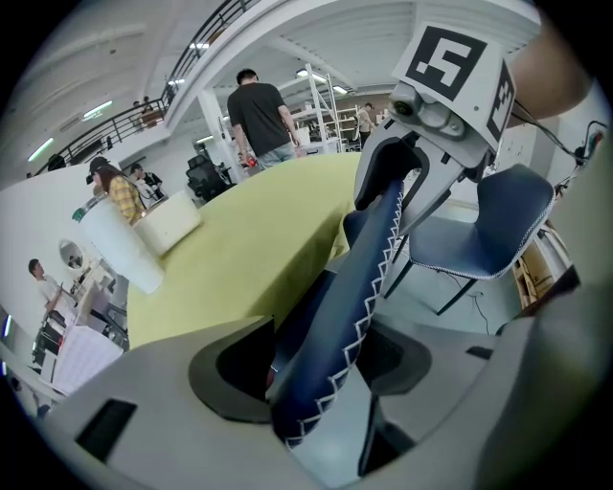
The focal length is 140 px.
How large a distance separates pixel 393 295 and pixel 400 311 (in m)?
0.13

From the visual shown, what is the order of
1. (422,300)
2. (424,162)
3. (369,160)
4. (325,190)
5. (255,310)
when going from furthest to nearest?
(422,300) → (325,190) → (255,310) → (369,160) → (424,162)

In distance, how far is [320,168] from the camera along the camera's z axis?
0.60 m

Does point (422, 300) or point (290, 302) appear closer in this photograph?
point (290, 302)

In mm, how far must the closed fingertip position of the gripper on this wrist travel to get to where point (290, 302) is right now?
145

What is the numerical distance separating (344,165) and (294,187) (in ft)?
0.88

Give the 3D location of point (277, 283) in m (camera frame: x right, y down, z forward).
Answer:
(-0.045, 0.061, 0.202)

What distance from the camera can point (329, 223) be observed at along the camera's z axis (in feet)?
0.98

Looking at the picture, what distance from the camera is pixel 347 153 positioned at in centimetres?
78.6

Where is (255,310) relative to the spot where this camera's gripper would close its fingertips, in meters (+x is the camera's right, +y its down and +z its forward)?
(-0.079, 0.039, 0.065)

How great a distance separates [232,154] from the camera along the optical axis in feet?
8.01

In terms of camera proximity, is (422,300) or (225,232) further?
(422,300)

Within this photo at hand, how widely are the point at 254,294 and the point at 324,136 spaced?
1.98m

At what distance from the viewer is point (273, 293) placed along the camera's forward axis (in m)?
0.20

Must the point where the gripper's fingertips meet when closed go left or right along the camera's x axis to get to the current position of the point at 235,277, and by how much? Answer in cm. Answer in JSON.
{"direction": "left", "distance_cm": 12.8}

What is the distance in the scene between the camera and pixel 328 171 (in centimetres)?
54.1

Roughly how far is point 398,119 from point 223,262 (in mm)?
337

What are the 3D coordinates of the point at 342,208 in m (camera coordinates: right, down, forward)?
(0.080, -0.079, 0.333)

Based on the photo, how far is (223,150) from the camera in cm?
234.4

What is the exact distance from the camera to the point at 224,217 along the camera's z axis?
1.375 ft

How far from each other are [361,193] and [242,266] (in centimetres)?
21.5

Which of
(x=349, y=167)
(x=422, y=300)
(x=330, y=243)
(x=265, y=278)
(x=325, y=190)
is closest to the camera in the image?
(x=265, y=278)

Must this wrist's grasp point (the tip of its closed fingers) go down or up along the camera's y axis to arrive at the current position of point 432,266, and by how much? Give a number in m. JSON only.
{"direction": "down", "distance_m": 0.047}

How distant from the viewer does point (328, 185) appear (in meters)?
0.42

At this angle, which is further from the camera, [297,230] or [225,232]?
[225,232]

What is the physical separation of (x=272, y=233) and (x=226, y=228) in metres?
0.16

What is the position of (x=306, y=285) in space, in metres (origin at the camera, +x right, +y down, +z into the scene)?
(-0.003, 0.086, 0.273)
